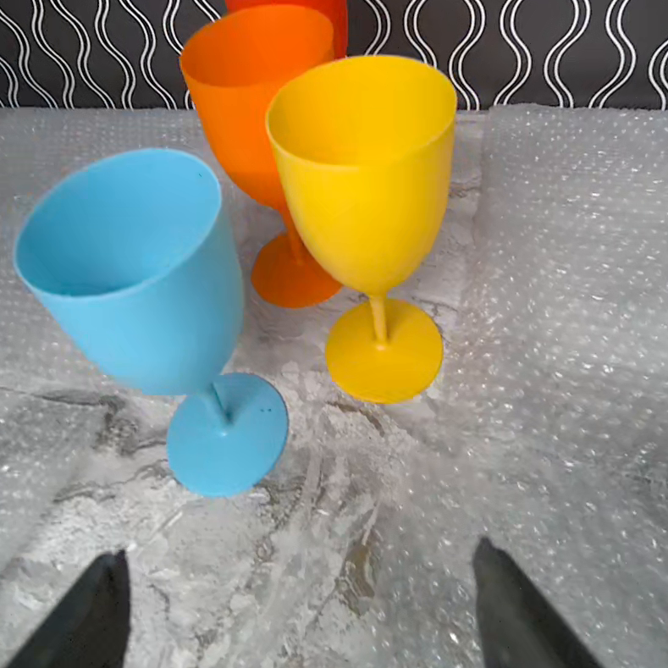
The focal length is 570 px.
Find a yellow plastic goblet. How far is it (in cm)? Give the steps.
Location: (362, 119)
Opposite edges: (346, 391), (364, 56)
Size in the image = sqrt((364 - 346)**2 + (391 - 56)**2) = 335 px
True size ~ 18.5 cm
Distance = focal length * true size / size in the image = 570 * 18.5 / 335 = 31.5 cm
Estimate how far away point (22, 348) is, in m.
0.42
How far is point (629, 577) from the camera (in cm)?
26.6
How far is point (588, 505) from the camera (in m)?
0.29
